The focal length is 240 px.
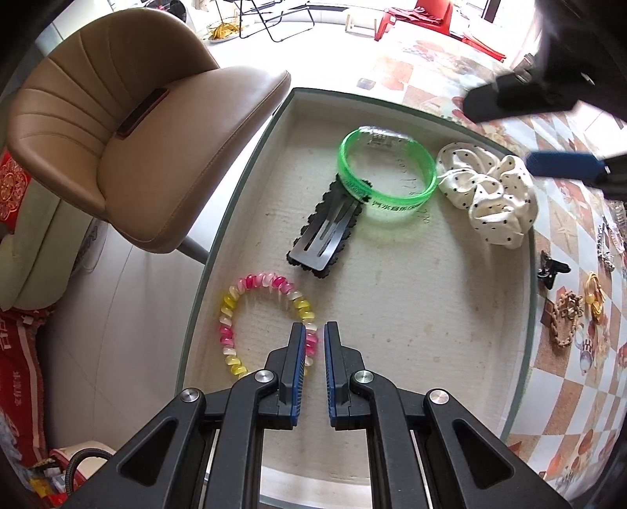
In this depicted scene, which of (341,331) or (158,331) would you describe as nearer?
(341,331)

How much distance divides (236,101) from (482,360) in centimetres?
53.8

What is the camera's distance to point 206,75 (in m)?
0.408

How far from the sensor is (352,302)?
0.489 feet

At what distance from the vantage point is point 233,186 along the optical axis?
2.723 ft

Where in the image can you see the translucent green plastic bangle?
(386,172)

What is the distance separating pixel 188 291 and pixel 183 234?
47.6 centimetres

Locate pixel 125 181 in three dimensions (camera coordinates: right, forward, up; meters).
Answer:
(-0.376, 0.343, 0.169)

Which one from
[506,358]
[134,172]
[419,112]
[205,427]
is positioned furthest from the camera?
[134,172]

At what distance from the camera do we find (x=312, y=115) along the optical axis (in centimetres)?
18.0

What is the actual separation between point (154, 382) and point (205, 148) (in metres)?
0.820

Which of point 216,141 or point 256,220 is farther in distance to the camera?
point 216,141

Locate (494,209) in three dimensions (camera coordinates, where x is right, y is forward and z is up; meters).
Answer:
(0.116, 0.123, 0.038)

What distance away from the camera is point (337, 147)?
0.588ft

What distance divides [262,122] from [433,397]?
19.70 inches

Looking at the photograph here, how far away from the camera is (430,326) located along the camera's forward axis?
0.144 metres

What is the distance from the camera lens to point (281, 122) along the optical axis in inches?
6.33

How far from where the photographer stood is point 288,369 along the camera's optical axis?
80mm
